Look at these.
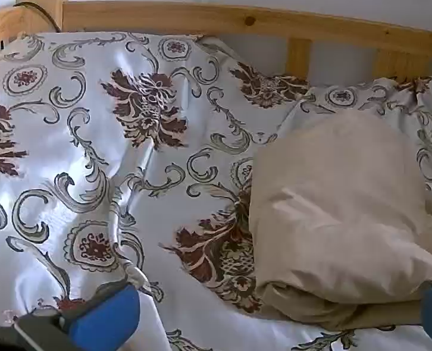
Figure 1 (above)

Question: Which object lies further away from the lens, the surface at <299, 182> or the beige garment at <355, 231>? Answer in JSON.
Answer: {"estimate": "surface at <299, 182>"}

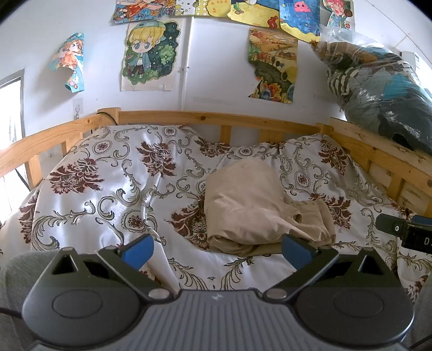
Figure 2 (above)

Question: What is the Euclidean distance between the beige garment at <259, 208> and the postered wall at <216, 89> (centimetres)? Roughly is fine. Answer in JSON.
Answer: {"estimate_cm": 66}

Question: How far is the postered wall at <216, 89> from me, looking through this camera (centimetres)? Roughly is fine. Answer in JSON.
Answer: {"estimate_cm": 84}

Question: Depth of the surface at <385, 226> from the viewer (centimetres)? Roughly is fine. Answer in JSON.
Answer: {"estimate_cm": 15}

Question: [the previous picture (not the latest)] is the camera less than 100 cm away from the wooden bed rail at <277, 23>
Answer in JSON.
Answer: {"estimate": true}

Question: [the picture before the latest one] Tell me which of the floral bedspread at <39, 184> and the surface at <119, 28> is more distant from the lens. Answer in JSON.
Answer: {"estimate": "surface at <119, 28>"}

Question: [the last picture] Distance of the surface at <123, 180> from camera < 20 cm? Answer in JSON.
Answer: {"estimate": false}

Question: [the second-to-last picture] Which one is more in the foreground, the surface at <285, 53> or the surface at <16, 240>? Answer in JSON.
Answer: {"estimate": "surface at <16, 240>"}

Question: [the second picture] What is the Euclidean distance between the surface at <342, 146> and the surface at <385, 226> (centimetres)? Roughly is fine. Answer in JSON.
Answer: {"estimate_cm": 79}

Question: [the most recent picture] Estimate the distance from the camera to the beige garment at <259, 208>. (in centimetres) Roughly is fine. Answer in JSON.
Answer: {"estimate_cm": 39}

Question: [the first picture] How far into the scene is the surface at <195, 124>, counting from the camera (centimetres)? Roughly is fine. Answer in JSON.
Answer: {"estimate_cm": 68}

